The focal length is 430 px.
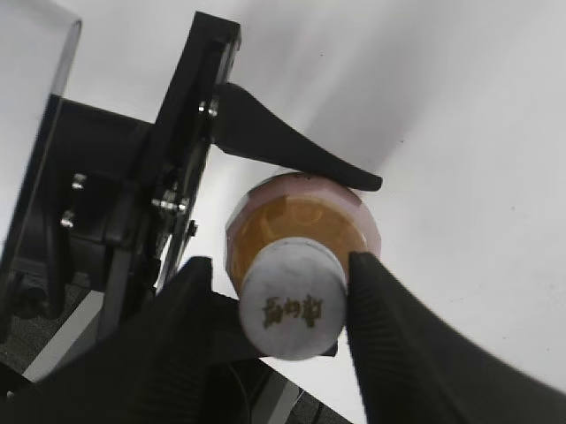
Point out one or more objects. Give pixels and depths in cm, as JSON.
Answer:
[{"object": "cap", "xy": [292, 307], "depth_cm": 11.5}]

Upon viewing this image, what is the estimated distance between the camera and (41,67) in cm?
9.3

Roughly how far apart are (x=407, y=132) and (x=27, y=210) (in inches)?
10.63

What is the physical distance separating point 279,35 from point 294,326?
0.257 metres

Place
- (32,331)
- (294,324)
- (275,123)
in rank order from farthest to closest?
(32,331) > (275,123) > (294,324)

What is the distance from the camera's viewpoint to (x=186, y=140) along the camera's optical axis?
16.9 cm

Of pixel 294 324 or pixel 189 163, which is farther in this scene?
pixel 189 163

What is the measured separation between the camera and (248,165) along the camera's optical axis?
1.096ft

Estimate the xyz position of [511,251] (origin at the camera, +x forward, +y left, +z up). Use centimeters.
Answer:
(32.7, -16.9, -4.2)

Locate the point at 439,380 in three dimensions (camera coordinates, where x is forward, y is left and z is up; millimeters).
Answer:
(65, -23, -27)

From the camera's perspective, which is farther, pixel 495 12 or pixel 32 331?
pixel 32 331

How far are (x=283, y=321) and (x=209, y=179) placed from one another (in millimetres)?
237

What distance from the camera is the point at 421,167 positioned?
1.064ft

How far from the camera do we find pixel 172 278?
10.2cm

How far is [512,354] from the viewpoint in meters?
0.337

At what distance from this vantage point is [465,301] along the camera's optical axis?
335mm

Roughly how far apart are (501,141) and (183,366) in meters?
0.298

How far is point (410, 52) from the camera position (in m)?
0.314
